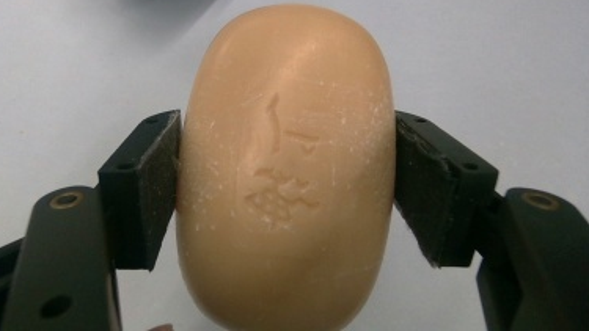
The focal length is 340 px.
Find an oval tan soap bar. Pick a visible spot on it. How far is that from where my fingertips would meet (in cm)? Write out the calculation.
Where the fingertips would meet: pixel (275, 128), depth ≈ 10.8 cm
Oval tan soap bar: pixel (286, 149), depth ≈ 8.1 cm
Ahead = object depth - fingertip depth = 8.1 - 10.8 = -2.7 cm
Right of the fingertips ≈ 0.1 cm
Down from the fingertips ≈ 0.6 cm
Straight-line distance = √(ahead² + right² + down²) = √((-2.7)² + 0.1² + 0.6²) = 2.8 cm
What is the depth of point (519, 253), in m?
0.061
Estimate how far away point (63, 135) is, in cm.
19.8
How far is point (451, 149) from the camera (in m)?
0.082
